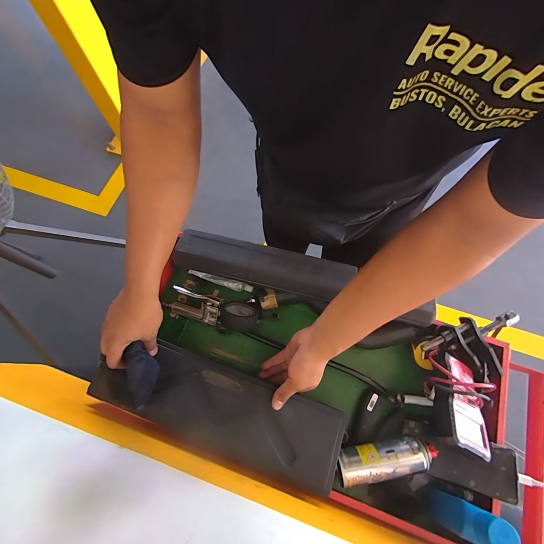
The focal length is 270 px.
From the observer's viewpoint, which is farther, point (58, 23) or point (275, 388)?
point (58, 23)

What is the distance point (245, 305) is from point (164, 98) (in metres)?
0.380

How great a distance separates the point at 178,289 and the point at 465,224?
0.484 m

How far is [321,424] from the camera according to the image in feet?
1.474

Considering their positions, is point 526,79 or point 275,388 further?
point 275,388

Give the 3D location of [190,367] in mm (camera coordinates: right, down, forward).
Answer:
(-141, 165, 468)

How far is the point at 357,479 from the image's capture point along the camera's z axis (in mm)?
421

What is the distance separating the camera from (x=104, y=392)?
0.450m

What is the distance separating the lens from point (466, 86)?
6.83 inches

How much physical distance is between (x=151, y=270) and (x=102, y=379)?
22.4 cm

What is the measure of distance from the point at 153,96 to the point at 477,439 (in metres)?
0.640

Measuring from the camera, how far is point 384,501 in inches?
17.84

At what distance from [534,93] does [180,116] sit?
1.053 ft

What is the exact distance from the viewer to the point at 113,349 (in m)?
0.407

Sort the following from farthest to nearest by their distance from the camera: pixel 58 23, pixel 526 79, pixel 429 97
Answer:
pixel 58 23, pixel 429 97, pixel 526 79

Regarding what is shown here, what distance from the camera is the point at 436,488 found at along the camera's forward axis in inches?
17.79

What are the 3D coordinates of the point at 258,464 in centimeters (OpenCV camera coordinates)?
(-2.1, 29.8, 42.1)

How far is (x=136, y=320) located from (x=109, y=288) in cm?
111.0

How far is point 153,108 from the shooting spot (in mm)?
304

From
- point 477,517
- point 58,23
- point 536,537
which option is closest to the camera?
point 477,517

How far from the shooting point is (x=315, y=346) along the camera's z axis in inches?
15.95

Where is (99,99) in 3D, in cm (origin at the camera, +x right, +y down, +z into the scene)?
(-82.3, -82.3, 130.2)
